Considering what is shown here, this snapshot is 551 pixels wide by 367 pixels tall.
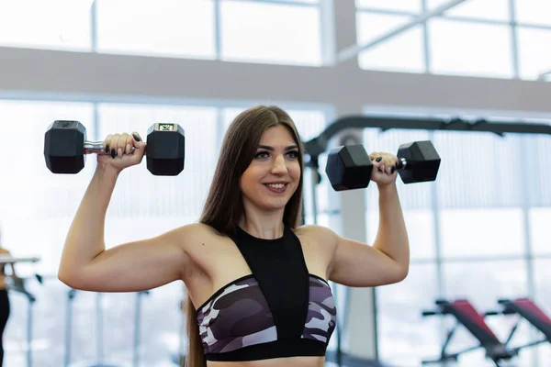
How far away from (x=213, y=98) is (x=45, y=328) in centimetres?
237

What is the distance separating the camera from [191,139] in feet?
18.6

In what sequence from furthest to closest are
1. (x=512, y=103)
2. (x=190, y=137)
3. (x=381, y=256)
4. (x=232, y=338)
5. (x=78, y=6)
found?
(x=512, y=103) > (x=190, y=137) > (x=78, y=6) > (x=381, y=256) > (x=232, y=338)

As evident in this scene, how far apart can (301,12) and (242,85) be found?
115 centimetres

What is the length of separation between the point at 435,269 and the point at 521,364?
4.71 feet

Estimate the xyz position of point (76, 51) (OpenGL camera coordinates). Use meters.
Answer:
(-1.59, 1.06, -5.14)

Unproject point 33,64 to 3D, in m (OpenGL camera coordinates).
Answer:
(-1.88, 0.92, -4.99)

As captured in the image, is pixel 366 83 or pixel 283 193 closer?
pixel 283 193

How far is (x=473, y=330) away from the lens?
14.5 ft

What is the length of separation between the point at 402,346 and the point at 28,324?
11.5 feet

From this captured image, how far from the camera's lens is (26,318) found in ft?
17.3

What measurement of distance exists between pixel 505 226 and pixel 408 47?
2227 mm

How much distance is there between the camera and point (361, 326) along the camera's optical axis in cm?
596

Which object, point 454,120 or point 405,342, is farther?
point 405,342

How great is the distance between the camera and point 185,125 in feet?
18.7

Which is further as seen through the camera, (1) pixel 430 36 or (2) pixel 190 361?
(1) pixel 430 36

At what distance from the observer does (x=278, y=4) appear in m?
6.16

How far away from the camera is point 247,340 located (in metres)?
1.34

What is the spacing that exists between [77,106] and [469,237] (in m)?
4.17

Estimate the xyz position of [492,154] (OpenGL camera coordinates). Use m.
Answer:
(2.33, 0.31, -6.87)

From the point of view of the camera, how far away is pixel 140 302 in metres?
5.19

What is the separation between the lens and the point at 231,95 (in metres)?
5.54

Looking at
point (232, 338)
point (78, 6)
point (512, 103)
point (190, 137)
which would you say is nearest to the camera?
point (232, 338)
